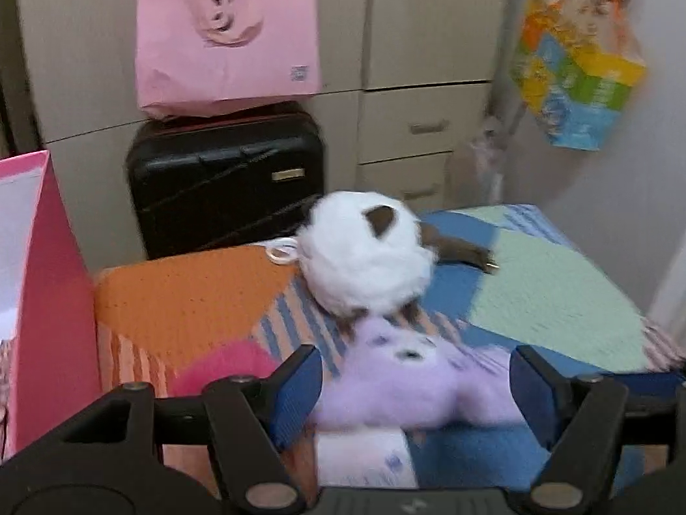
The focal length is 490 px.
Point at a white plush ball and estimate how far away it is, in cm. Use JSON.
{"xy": [370, 253], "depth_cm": 26.5}
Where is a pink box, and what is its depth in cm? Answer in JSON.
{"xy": [47, 296], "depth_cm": 17.0}
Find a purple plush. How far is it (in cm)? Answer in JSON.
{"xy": [406, 381], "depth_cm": 20.9}
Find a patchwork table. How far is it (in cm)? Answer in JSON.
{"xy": [549, 289], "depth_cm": 34.3}
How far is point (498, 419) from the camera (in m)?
0.216
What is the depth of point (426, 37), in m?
1.023
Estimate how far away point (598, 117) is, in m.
0.782
